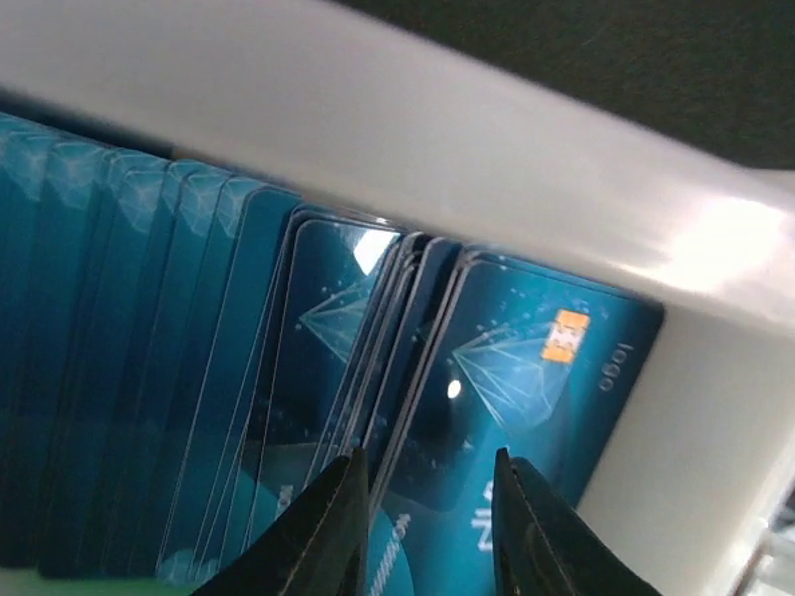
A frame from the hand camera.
(1) From the tips of the fingers, how far is it to the blue card seen at (532, 364)? Reply in plain English.
Solution: The distance separating the blue card seen at (532, 364) from the fingertips is 3.1 centimetres.
